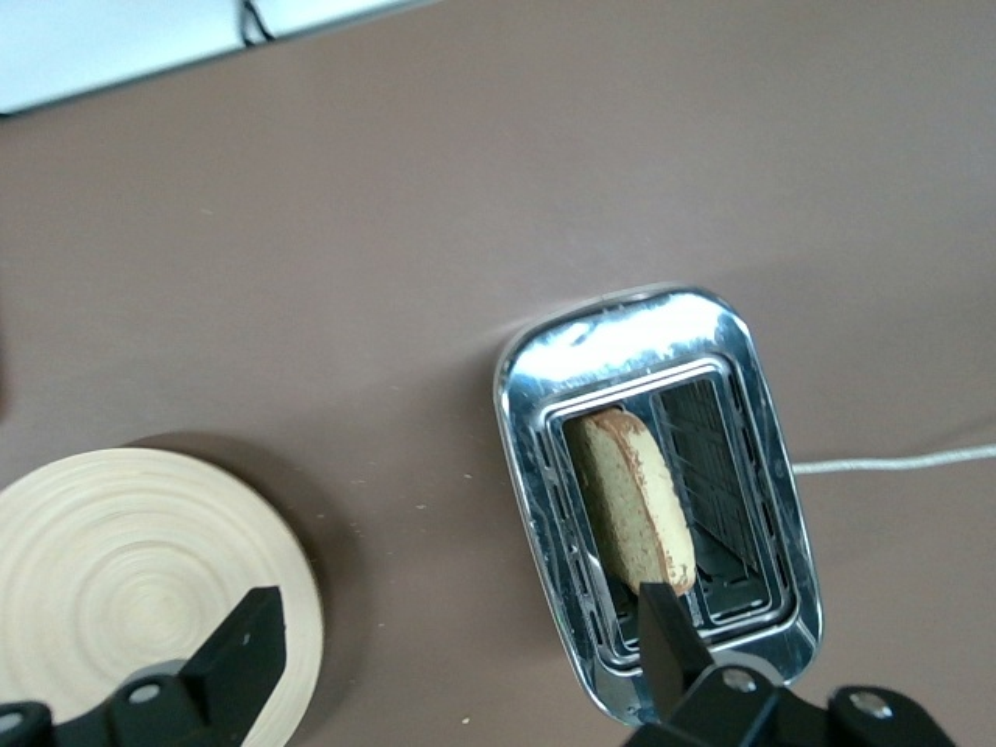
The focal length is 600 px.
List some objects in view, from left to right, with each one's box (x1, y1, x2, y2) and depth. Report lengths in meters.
round wooden plate: [0, 448, 324, 747]; 0.506 m
bread slice: [565, 409, 696, 594]; 0.322 m

